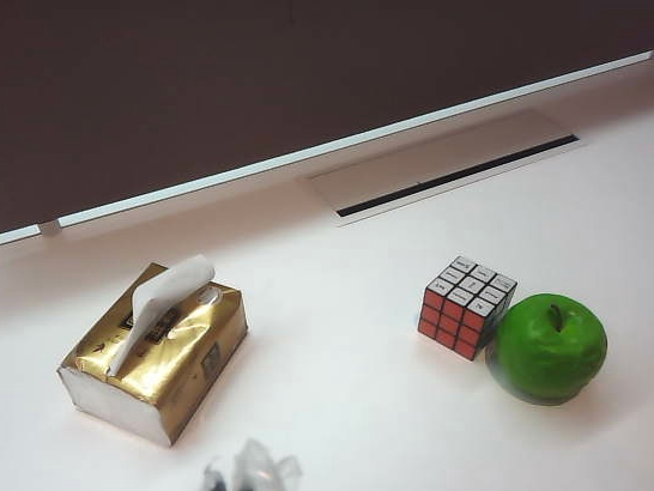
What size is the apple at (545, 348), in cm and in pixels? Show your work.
Physical span ≈ 8.5 cm
Edges: (510, 384), (586, 307)
Span in pixels = √((586 - 510)² + (384 - 307)²) = 108 px
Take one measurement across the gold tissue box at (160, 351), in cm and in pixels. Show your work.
Physical span ≈ 10.8 cm
Edges: (104, 314), (211, 384)
Span in pixels = √((211 - 104)² + (384 - 314)²) = 128 px
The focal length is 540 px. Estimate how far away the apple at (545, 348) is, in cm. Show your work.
Distance from the camera = focal length × physical span / span in pixels = 540 × 8.5 / 108 = 42.5 cm
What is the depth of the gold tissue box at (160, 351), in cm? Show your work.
Distance from the camera = focal length × physical span / span in pixels = 540 × 10.8 / 128 = 45.6 cm
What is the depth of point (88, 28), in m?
0.512
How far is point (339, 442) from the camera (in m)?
0.437
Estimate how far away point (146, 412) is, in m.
0.414
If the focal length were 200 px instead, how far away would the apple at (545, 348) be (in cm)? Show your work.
Distance from the camera = focal length × physical span / span in pixels = 200 × 8.5 / 108 = 15.7 cm
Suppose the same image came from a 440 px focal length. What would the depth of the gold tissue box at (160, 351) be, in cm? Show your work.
Distance from the camera = focal length × physical span / span in pixels = 440 × 10.8 / 128 = 37.1 cm
